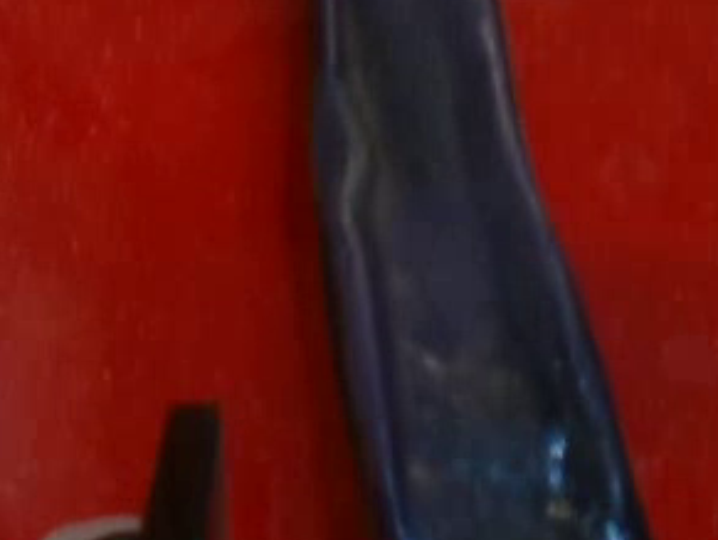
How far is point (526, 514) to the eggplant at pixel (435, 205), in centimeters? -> Just about 4.7 cm.
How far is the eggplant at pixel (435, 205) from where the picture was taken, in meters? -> I'd say 0.225 m.
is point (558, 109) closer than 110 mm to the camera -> nope
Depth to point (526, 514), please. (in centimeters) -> That's 21.6 cm.
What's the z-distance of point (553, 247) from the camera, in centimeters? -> I'd estimate 22.5 cm.
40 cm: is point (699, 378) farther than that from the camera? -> nope
